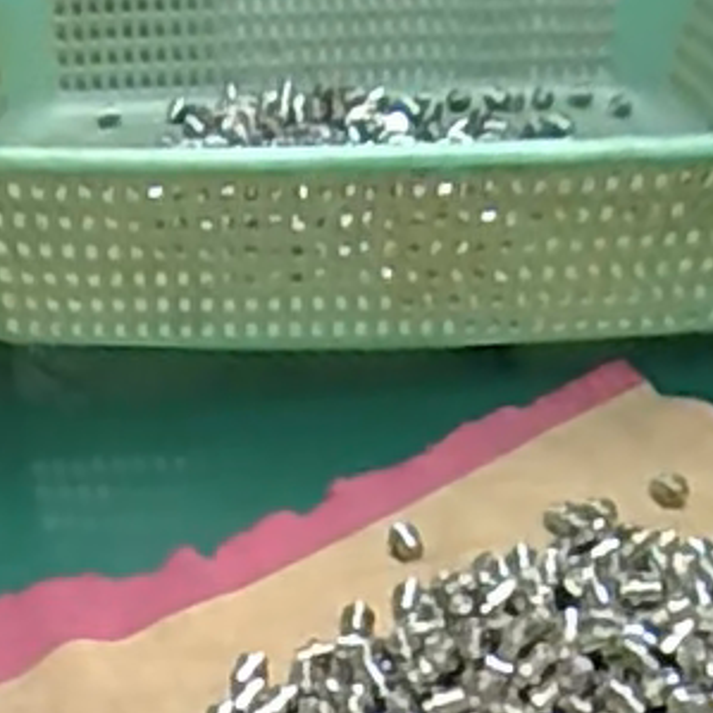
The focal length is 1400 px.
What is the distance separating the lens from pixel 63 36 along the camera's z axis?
0.538 metres

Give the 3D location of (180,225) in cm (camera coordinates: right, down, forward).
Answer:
(-4.6, -3.4, 37.0)

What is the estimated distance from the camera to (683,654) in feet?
0.917

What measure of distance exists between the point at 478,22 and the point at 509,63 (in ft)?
0.068

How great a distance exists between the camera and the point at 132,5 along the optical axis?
54.6cm

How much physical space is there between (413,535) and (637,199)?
10.4 cm

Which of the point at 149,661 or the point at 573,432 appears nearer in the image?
the point at 149,661

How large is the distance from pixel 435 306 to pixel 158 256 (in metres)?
0.078

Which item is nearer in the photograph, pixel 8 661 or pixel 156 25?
pixel 8 661

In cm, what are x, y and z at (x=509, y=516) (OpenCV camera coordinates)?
(3.8, 4.1, 35.8)

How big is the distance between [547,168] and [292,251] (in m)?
0.068

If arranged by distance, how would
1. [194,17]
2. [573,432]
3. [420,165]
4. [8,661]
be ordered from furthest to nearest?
[194,17] > [573,432] > [420,165] > [8,661]

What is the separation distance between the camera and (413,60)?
0.554 m

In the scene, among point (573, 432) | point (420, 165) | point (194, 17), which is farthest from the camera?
point (194, 17)

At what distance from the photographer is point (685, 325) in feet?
1.344

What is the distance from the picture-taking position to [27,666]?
31.3cm

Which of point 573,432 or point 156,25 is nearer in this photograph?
point 573,432

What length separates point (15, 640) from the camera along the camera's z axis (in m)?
0.319

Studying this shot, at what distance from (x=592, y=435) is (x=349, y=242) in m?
0.085

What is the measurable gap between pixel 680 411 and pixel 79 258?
167mm

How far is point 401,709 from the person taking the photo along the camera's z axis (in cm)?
28.8

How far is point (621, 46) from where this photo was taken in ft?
1.815

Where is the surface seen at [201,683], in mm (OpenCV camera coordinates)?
(-35, 74, 310)
